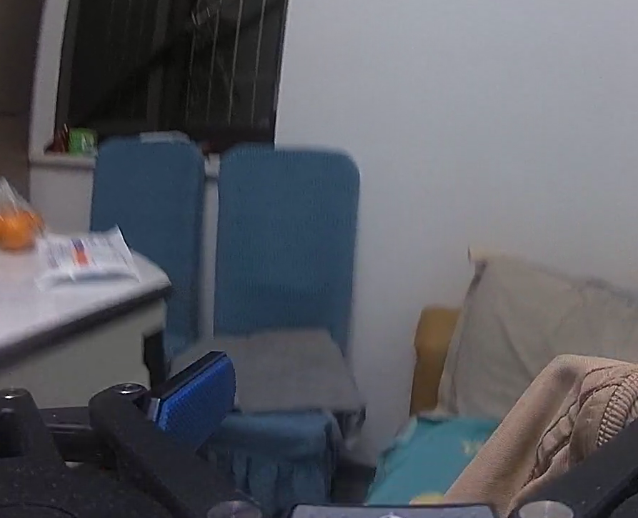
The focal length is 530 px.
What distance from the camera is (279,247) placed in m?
1.420

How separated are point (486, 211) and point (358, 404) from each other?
0.569 m

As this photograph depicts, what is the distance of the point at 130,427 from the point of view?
87 millimetres

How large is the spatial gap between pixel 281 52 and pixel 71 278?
3.428ft

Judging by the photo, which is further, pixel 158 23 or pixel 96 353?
pixel 158 23

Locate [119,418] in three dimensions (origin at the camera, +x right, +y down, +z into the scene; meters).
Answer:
(-0.037, 0.029, 0.089)

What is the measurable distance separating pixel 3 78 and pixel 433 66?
146.7cm

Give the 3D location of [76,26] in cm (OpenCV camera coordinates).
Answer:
(-96.6, -86.9, 176.1)

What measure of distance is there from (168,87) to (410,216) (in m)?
0.914

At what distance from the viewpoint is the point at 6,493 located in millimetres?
60

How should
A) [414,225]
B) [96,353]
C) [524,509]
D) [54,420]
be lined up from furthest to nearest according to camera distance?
[414,225], [96,353], [54,420], [524,509]

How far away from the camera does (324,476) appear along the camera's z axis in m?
1.039

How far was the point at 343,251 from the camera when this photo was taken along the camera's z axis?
4.612 ft

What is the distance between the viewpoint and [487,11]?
118.9 centimetres

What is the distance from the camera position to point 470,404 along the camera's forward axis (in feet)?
3.548

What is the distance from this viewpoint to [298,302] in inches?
56.00

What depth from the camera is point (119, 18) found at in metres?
1.671

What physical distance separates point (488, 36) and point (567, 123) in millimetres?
299

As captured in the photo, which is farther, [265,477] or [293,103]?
[293,103]

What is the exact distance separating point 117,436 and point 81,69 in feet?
6.675

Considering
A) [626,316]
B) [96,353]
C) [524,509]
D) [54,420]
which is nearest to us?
[524,509]

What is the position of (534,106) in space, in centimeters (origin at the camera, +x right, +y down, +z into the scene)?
(52.1, -37.1, 118.3)

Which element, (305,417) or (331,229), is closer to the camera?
(305,417)
